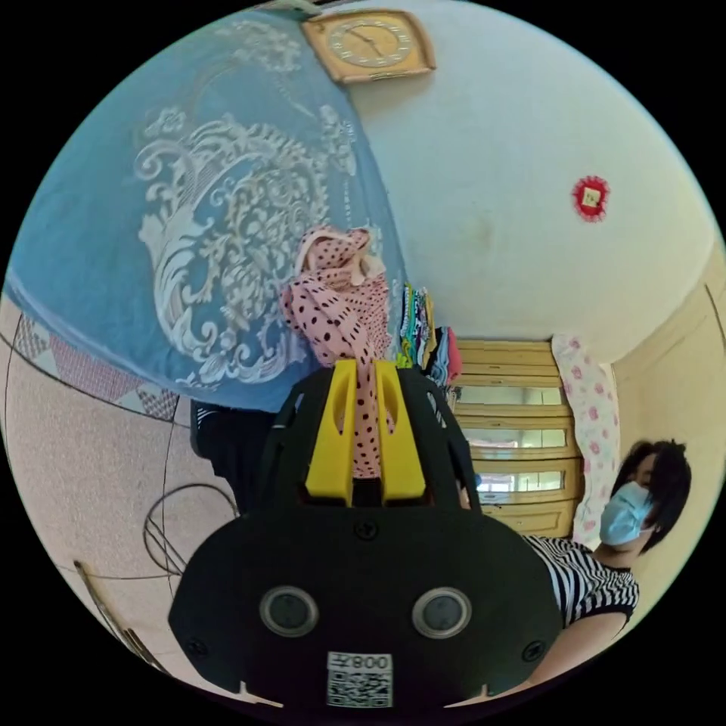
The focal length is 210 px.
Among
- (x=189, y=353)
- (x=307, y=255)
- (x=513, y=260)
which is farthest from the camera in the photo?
(x=513, y=260)

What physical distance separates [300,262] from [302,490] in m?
0.337

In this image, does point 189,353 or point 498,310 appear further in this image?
point 498,310

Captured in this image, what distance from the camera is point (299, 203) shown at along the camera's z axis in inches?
11.70

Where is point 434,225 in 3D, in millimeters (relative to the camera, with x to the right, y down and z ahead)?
(360, -747, 920)

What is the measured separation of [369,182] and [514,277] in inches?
43.01

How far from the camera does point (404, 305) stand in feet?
3.848

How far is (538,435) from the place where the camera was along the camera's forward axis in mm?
1422

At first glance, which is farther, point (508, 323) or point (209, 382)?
point (508, 323)

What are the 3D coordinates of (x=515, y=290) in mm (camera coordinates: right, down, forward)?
(1056, -557, 1213)

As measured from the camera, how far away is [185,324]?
15.6cm

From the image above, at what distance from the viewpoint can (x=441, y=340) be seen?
148.3cm

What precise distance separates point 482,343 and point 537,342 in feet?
1.873

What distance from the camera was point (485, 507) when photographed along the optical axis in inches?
55.91

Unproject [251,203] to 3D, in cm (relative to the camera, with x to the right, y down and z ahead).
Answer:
(-14.8, -21.8, 20.3)

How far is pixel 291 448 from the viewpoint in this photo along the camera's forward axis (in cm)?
7.3

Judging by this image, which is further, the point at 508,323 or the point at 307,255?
the point at 508,323

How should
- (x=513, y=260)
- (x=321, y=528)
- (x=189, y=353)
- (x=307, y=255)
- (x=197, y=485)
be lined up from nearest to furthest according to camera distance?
(x=321, y=528) → (x=189, y=353) → (x=307, y=255) → (x=197, y=485) → (x=513, y=260)

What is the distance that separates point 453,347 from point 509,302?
0.575 m

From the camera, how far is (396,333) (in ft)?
3.342

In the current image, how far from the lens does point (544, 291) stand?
1.123 m

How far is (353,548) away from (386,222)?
3.369ft

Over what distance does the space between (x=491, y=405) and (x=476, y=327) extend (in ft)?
2.321
